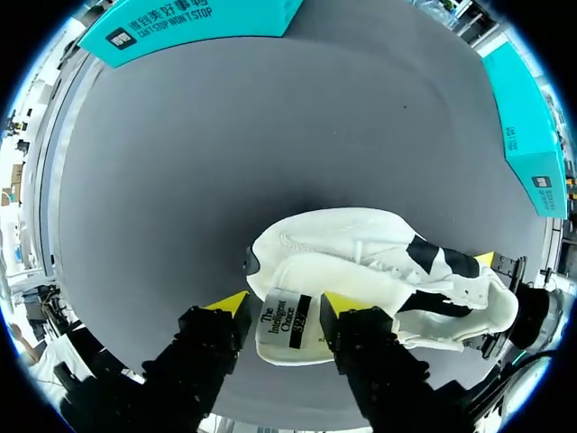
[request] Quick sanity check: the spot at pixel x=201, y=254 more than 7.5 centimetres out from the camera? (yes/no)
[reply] Yes.
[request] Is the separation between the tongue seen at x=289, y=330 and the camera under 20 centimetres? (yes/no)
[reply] Yes.
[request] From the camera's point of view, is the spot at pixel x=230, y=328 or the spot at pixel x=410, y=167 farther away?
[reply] The spot at pixel x=410, y=167.
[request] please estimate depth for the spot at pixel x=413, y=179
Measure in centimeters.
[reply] 16.6 centimetres.
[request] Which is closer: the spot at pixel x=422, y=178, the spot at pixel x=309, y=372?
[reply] The spot at pixel x=422, y=178.
